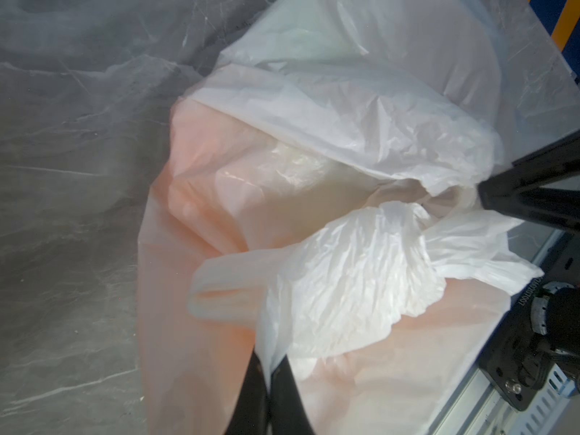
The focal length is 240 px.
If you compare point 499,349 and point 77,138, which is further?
point 499,349

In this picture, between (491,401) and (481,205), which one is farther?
(491,401)

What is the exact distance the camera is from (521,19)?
31.4 cm

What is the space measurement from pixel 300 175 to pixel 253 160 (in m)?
0.025

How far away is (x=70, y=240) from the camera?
0.175 meters

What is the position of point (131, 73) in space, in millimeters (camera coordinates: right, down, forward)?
(-132, -113, 190)

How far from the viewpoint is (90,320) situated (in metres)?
0.177

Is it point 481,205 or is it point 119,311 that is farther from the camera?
point 119,311

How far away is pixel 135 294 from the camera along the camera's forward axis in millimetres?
186

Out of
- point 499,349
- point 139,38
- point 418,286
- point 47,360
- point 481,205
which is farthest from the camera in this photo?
point 499,349

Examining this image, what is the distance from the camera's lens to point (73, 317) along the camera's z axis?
0.571 ft

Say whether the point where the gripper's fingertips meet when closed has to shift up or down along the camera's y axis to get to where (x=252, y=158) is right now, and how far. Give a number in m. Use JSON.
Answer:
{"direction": "up", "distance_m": 0.077}

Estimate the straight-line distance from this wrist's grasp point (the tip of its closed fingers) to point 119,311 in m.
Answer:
0.156

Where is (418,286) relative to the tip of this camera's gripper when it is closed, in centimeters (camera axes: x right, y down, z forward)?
(6.4, -2.1, 1.7)

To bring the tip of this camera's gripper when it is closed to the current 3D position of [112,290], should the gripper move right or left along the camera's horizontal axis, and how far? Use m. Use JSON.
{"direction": "left", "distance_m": 0.132}

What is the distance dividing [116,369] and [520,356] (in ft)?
1.306

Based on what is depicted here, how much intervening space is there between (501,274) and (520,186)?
41 millimetres

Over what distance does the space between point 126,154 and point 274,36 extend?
142 mm

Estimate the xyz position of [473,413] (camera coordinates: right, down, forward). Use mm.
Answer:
(192, 192, 278)

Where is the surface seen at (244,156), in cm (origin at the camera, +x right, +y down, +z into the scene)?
(-2.3, -2.9, 12.2)

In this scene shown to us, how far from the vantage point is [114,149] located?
7.28 inches

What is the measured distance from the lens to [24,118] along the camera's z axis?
0.552 ft

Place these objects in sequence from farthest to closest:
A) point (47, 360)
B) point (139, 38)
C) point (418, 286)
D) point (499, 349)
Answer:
point (499, 349)
point (139, 38)
point (47, 360)
point (418, 286)

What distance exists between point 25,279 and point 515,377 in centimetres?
46.7

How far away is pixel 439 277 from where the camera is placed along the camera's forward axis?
0.385ft

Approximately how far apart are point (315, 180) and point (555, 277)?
34.0 centimetres

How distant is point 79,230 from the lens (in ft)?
0.580
